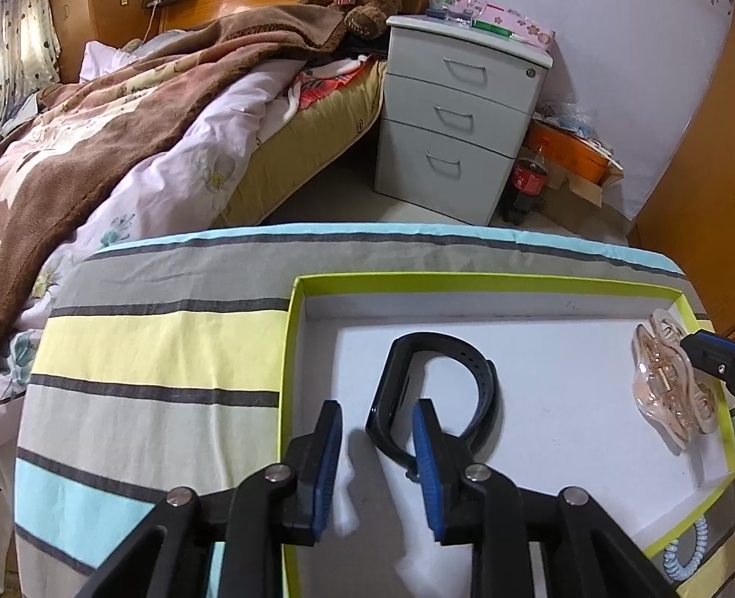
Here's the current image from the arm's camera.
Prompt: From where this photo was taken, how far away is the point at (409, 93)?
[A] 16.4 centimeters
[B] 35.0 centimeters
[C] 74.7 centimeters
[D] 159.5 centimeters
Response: [C]

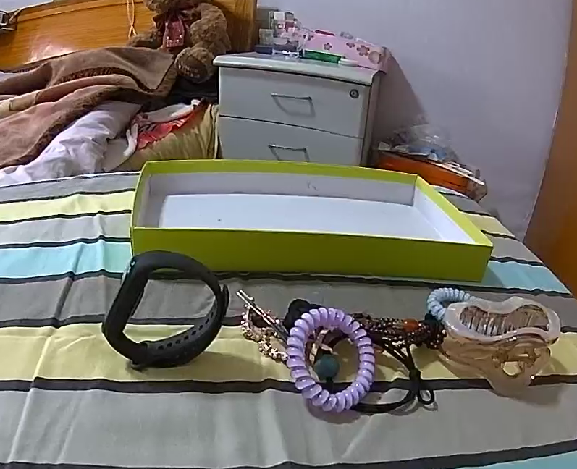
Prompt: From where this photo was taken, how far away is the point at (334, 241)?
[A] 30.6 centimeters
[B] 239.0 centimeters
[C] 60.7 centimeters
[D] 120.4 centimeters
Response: [A]

